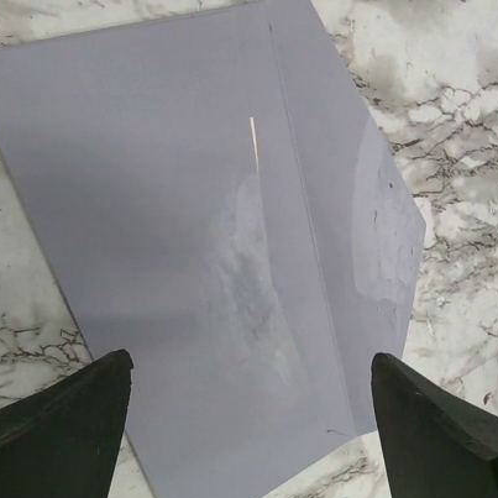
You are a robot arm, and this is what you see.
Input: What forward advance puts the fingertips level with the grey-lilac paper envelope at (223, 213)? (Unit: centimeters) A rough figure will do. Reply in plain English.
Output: 8 cm along the approach axis.
